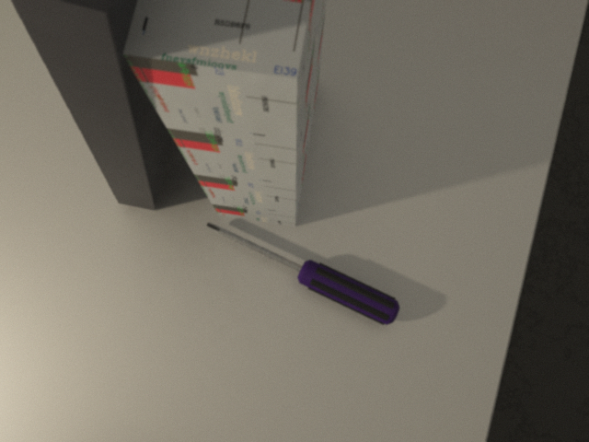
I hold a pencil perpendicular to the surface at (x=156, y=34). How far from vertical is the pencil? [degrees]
0°
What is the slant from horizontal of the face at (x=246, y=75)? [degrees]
88°
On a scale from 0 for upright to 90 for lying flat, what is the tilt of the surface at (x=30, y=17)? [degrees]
0°
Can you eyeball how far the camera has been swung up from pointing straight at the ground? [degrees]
14°
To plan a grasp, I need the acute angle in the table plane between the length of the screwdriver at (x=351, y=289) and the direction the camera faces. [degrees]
65°
